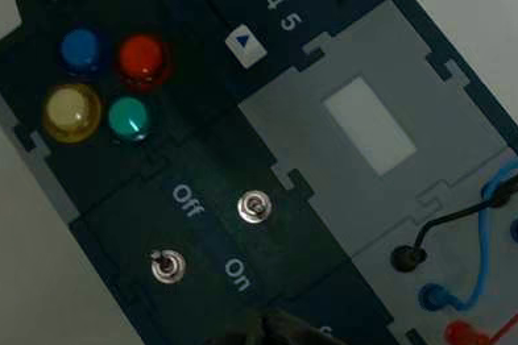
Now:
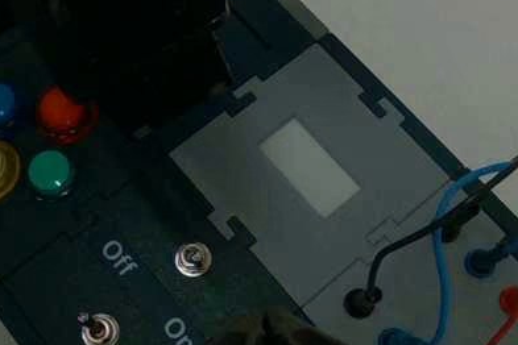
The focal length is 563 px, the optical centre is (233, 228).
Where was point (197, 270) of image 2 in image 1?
[257, 217]
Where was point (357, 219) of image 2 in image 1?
[411, 179]
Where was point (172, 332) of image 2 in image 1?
[231, 271]
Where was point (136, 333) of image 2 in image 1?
[200, 270]
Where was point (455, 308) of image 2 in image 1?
[495, 270]
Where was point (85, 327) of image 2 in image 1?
[155, 262]
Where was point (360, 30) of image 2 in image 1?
out of view
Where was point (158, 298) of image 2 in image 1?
[221, 240]
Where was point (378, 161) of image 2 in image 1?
[438, 123]
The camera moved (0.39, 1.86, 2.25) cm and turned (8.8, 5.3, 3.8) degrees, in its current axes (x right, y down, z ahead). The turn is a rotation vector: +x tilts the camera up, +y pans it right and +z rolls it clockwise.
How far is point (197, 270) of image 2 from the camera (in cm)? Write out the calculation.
Same point in image 1: (257, 217)
Lens distortion: small
With the camera's turn undone = (257, 217) rotated by (-8.8, -5.3, -3.8) degrees = (207, 304)
Disparity in y = 304 - 270 = 34 px
Pixels from centre = 304 - 228 = 76 px
Depth = (focal length * move down - pixels from centre * move ahead) / disparity = (563 * 1.86 - 76 * 2.25) / 34 = (1047.18 - 171) / 34 = 876.18 / 34 = 25.8 cm
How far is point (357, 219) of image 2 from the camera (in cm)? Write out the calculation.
Same point in image 1: (411, 179)
Lens distortion: small
With the camera's turn undone = (411, 179) rotated by (-8.8, -5.3, -3.8) degrees = (354, 256)
Disparity in y = 256 - 219 = 37 px
Pixels from centre = 256 - 228 = 28 px
Depth = (focal length * move down - pixels from centre * move ahead) / disparity = (563 * 1.86 - 28 * 2.25) / 37 = (1047.18 - 63) / 37 = 984.18 / 37 = 26.6 cm
